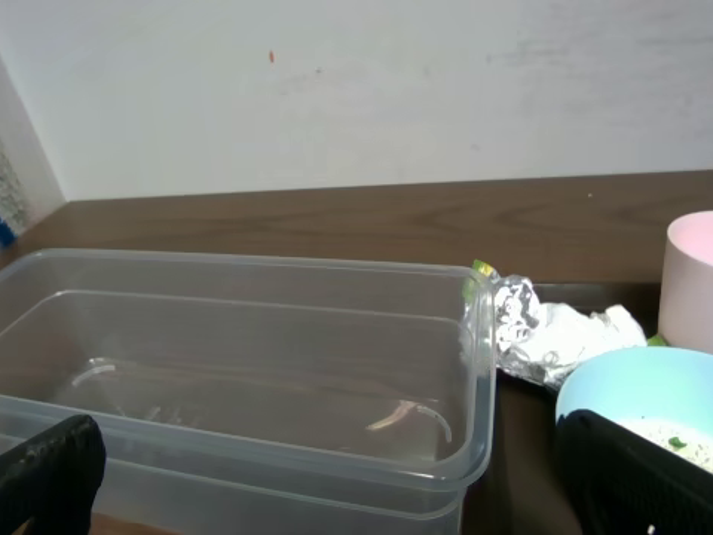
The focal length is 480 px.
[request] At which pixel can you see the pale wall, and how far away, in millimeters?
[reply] <372, 89>, 564 mm
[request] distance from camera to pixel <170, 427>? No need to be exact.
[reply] Approx. 191 mm
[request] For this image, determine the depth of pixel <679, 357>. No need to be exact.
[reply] Approx. 260 mm
